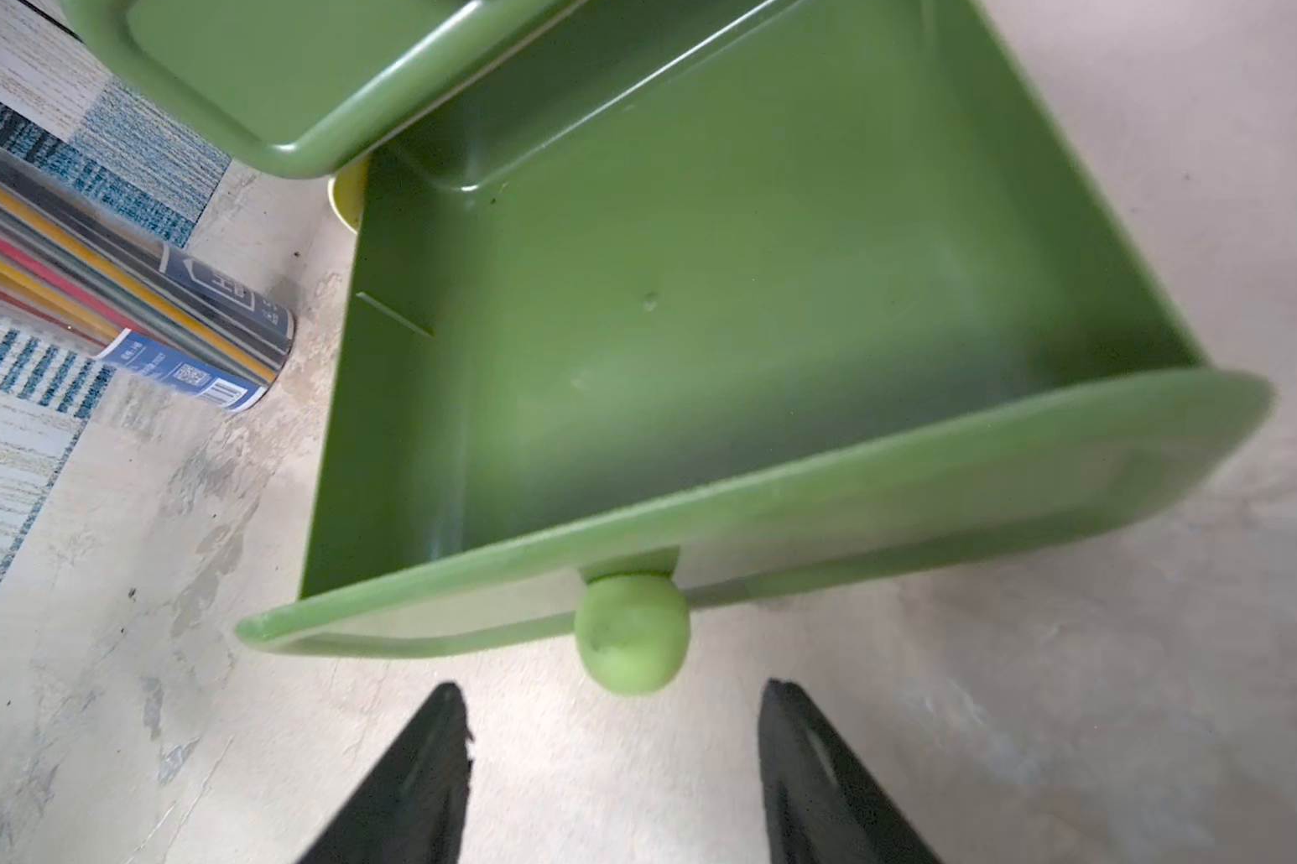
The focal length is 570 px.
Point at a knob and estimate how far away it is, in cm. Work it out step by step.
Position in the image: (630, 635)
Endpoints: (574, 634), (690, 634)
Apparent size = 690 - 574 = 116 px
Physical size ~ 2.4 cm
Distance from the camera = focal length * physical size / apparent size = 570 * 2.4 / 116 = 11.8 cm
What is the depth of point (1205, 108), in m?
0.13
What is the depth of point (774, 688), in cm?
9.2
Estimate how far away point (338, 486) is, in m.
0.18
